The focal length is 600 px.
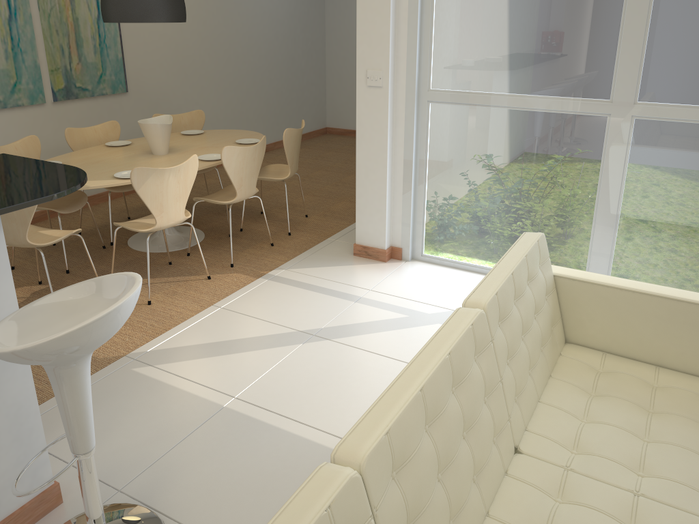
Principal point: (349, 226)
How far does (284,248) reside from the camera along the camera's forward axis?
15.8ft

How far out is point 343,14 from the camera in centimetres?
874

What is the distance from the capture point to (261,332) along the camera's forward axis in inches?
139

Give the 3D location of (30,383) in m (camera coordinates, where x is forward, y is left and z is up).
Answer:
(2.11, 1.12, -0.55)

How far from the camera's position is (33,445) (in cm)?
217

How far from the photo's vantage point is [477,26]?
12.7 feet

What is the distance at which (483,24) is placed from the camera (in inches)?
151

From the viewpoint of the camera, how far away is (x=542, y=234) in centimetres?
244

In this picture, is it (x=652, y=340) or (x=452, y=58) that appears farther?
(x=452, y=58)

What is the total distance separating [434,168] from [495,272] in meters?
2.29

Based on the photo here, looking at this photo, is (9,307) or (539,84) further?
(539,84)

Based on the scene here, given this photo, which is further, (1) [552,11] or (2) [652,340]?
(1) [552,11]

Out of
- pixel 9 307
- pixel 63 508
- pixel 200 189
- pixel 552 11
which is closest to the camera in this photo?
pixel 9 307

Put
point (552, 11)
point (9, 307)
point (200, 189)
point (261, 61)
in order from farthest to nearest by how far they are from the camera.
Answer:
1. point (261, 61)
2. point (200, 189)
3. point (552, 11)
4. point (9, 307)

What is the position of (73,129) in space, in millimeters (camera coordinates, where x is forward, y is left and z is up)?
(4915, 2246, 790)

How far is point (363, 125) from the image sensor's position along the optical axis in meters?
4.31

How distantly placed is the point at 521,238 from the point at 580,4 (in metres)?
1.88

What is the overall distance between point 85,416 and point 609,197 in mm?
3176

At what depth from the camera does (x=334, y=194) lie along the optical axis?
6.28 meters

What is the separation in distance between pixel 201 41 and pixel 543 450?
19.9ft

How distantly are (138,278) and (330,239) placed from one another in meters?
3.20

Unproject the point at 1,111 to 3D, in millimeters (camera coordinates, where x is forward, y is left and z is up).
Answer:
(4978, 2871, 946)

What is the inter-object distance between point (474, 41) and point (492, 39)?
0.40 ft
